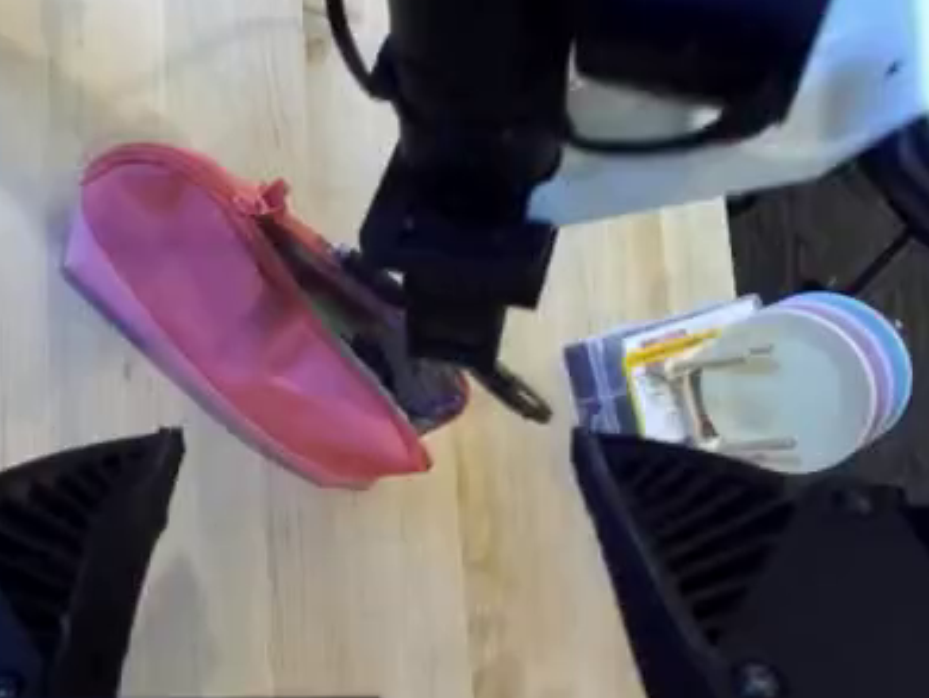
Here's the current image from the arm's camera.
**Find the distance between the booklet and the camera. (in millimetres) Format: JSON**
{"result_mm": 627}

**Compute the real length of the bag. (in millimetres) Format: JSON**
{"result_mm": 229}

